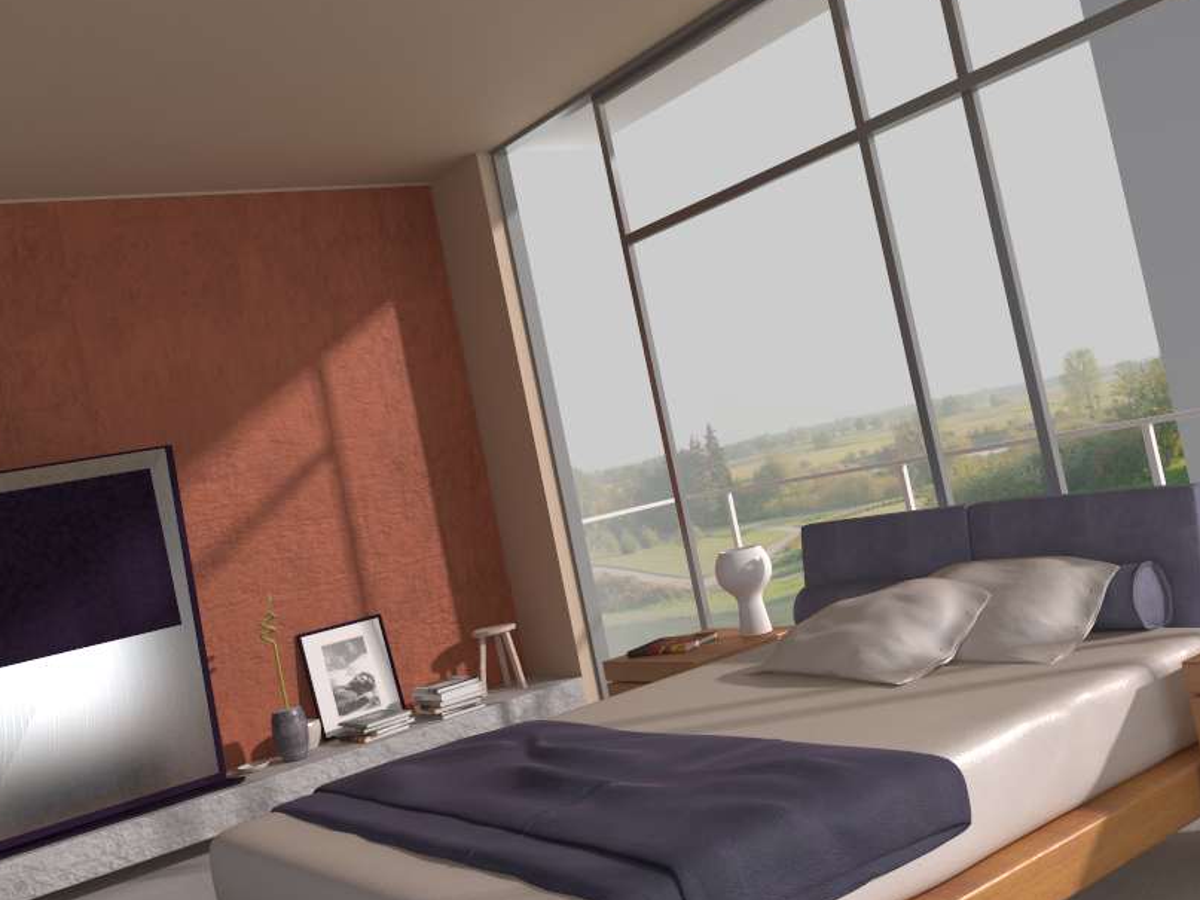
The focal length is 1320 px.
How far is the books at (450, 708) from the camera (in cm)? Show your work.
Endpoints: (416, 714), (484, 703)
Physical size ≈ 35.7 cm
Apparent size = √((484 - 416)² + (714 - 703)²) = 69 px
Depth = focal length × physical size / apparent size = 1320 × 35.7 / 69 = 683.0 cm
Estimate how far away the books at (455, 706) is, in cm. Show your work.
Endpoints: (419, 713), (484, 701)
Physical size ≈ 33.8 cm
Apparent size = √((484 - 419)² + (713 - 701)²) = 66 px
Depth = focal length × physical size / apparent size = 1320 × 33.8 / 66 = 676.0 cm
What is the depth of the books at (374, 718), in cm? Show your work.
Endpoints: (339, 723), (409, 713)
Physical size ≈ 35.4 cm
Apparent size = √((409 - 339)² + (723 - 713)²) = 71 px
Depth = focal length × physical size / apparent size = 1320 × 35.4 / 71 = 658.1 cm
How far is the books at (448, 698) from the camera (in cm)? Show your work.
Endpoints: (412, 700), (481, 691)
Physical size ≈ 35.8 cm
Apparent size = √((481 - 412)² + (700 - 691)²) = 70 px
Depth = focal length × physical size / apparent size = 1320 × 35.8 / 70 = 675.1 cm
